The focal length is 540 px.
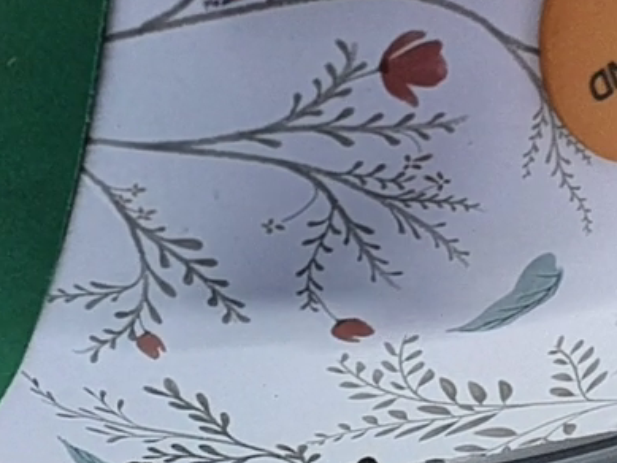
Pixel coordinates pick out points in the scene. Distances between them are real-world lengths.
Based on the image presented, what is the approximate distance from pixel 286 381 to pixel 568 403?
0.277 ft

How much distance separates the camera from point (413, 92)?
0.287 ft

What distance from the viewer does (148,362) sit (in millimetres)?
116

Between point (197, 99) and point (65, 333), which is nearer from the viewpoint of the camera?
point (197, 99)

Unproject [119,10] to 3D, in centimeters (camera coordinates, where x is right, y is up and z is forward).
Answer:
(-2.9, 3.4, 7.5)

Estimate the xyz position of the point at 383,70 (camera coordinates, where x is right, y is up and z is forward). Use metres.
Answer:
(0.012, 0.026, 0.085)

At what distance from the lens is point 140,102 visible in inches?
3.30

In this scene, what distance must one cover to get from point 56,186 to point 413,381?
3.58 inches

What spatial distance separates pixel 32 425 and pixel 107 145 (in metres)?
0.09

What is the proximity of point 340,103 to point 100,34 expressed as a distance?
0.132 ft

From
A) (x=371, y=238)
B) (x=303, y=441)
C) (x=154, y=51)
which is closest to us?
(x=154, y=51)

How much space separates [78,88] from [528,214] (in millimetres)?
87

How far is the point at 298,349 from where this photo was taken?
0.12 metres

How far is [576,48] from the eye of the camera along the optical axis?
0.08 meters

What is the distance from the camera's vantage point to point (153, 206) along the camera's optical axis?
0.10 meters

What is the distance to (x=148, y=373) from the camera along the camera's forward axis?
118 mm

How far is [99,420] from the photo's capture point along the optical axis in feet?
0.42

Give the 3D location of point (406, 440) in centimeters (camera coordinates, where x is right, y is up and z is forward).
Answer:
(2.8, -5.7, 14.0)

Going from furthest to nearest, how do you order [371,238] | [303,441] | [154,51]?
[303,441] → [371,238] → [154,51]

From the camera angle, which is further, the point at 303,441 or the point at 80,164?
the point at 303,441

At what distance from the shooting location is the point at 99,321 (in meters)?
0.11

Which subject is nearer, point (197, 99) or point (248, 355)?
point (197, 99)
